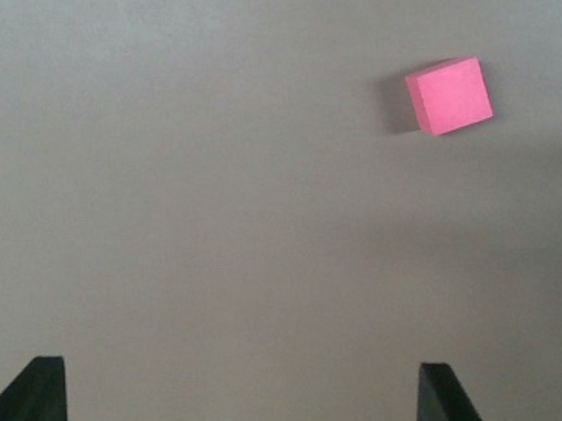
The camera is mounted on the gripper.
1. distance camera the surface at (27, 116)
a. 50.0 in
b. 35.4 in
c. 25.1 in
c
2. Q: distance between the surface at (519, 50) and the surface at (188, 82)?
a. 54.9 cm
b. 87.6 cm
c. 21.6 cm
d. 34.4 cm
d
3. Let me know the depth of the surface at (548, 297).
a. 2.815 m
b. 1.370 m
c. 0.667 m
c
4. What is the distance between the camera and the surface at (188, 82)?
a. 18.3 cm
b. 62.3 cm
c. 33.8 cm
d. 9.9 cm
b
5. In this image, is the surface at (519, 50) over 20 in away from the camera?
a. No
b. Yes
b
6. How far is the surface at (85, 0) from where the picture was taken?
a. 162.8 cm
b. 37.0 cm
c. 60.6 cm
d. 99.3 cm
c
